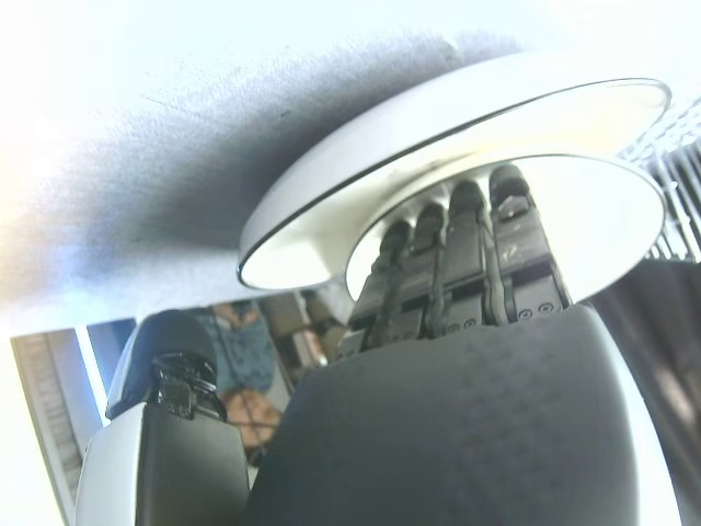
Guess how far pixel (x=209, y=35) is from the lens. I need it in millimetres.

approximately 69 millimetres

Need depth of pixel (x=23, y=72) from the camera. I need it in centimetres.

approximately 6.1 centimetres

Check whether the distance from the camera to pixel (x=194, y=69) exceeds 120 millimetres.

no

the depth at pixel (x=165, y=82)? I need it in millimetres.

approximately 75 millimetres

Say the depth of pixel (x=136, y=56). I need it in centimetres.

approximately 6.7 centimetres

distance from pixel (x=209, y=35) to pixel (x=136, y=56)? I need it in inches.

approximately 0.6 inches

